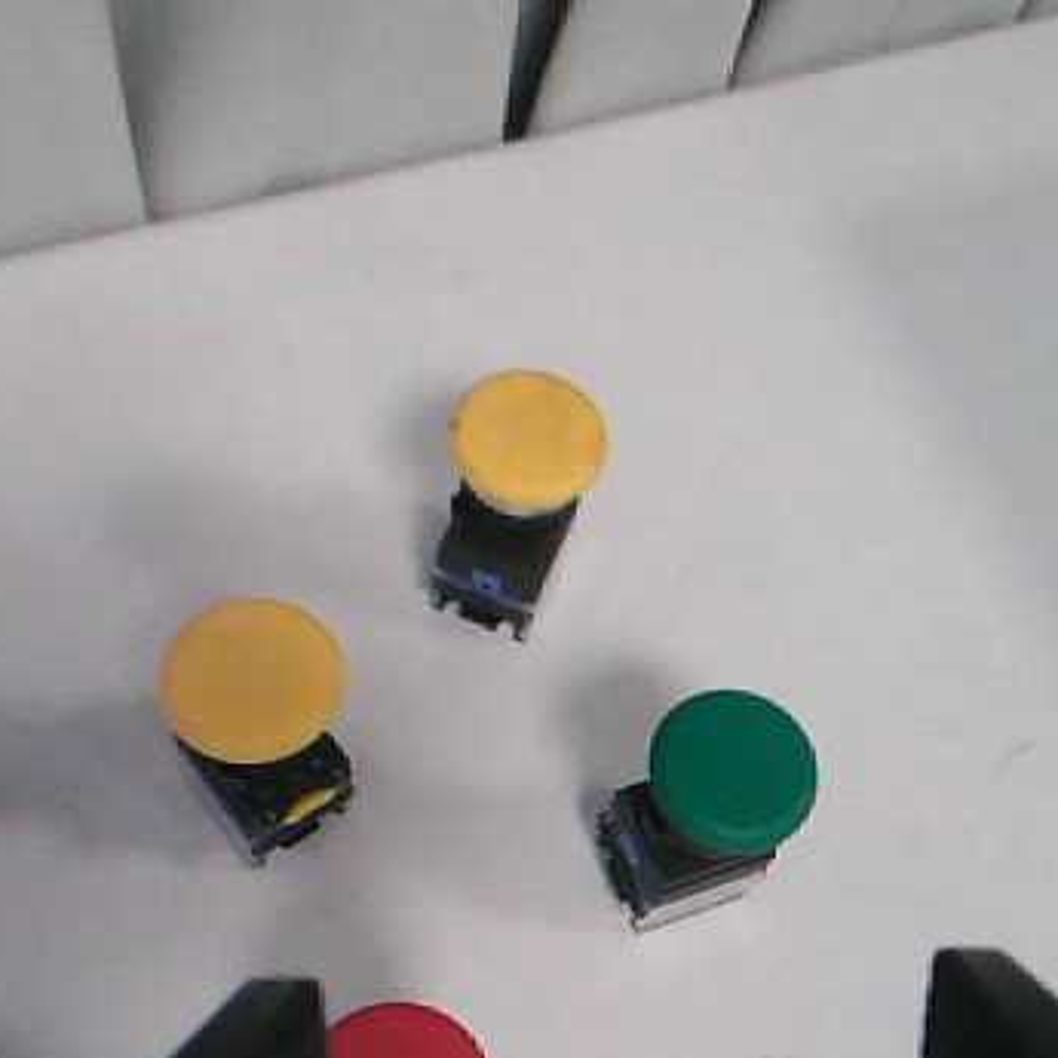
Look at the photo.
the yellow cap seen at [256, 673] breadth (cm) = 3.9
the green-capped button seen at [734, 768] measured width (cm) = 3.8
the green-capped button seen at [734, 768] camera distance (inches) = 13.4
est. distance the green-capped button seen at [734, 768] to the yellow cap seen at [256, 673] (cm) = 10.8
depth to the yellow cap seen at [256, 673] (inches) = 13.0
